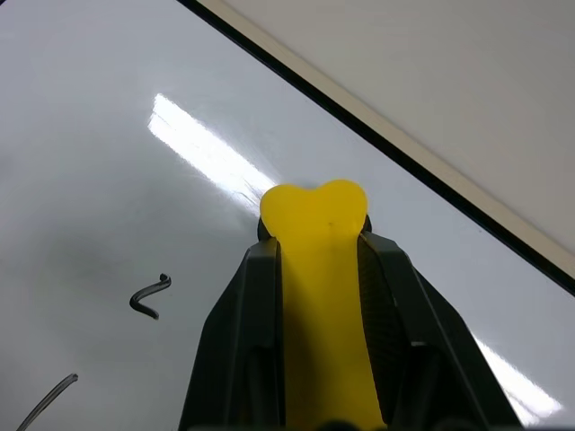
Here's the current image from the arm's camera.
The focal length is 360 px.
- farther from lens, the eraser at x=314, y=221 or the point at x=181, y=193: the point at x=181, y=193
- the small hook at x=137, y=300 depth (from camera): 4.7 inches
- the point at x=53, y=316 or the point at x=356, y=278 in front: the point at x=356, y=278
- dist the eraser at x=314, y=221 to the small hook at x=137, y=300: 2.6 inches
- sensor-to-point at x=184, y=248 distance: 4.8 inches
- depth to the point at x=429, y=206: 4.8 inches
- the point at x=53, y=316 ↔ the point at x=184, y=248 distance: 1.9 inches
